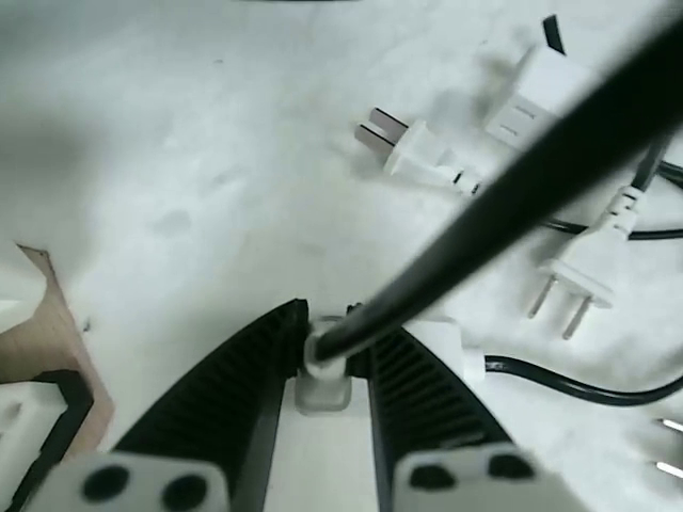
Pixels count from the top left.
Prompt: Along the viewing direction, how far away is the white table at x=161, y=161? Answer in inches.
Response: 7.3 in

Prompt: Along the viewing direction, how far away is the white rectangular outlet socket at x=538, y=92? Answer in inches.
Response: 5.9 in

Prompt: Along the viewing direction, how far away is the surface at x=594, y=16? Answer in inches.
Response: 7.8 in

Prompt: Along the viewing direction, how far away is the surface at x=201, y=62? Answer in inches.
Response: 7.8 in

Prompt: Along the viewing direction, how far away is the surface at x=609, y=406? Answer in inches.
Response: 5.9 in

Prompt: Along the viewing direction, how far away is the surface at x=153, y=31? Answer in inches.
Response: 8.1 in

